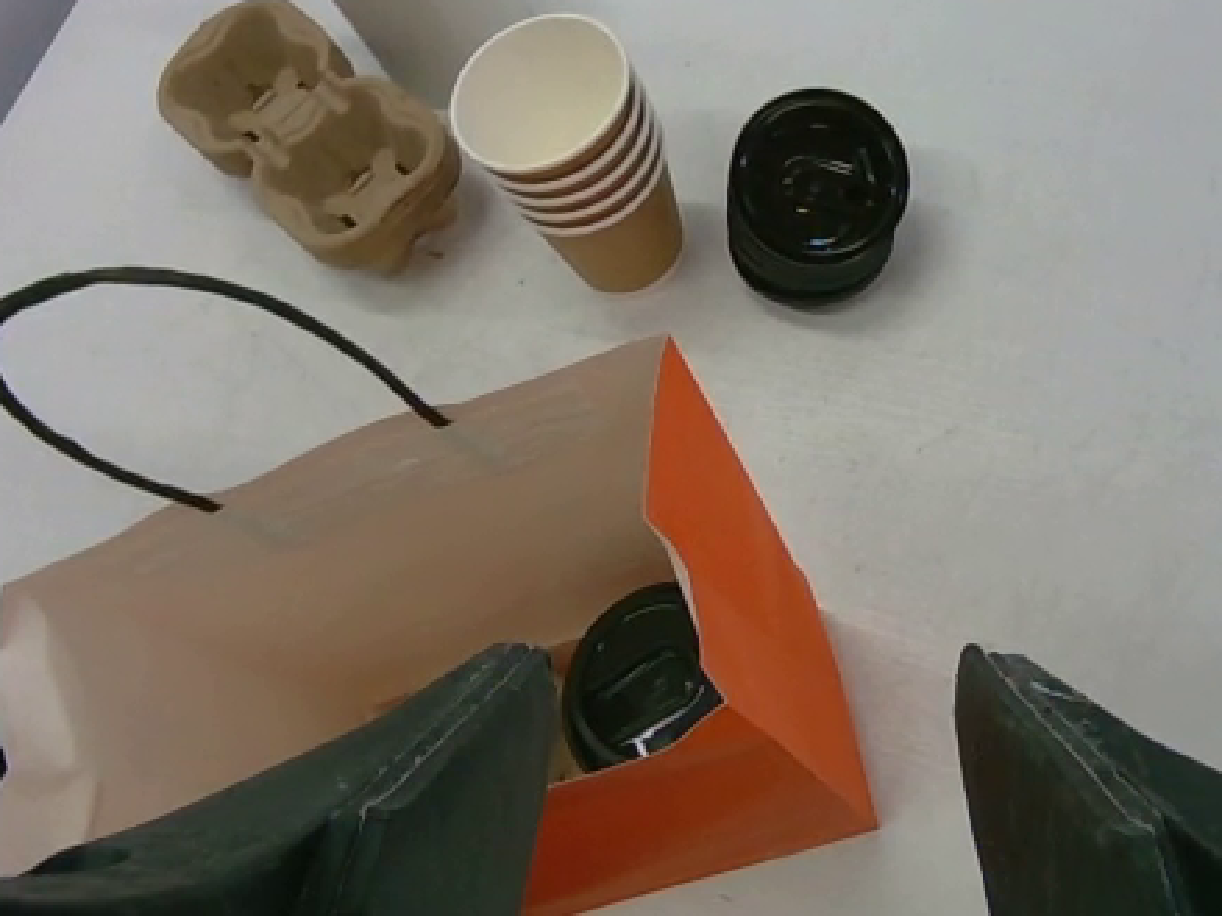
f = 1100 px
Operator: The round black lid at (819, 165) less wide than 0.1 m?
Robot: Yes
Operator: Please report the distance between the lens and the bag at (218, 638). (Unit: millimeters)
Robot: Around 364 mm
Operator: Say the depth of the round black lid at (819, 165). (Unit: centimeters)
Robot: Around 54.7 cm
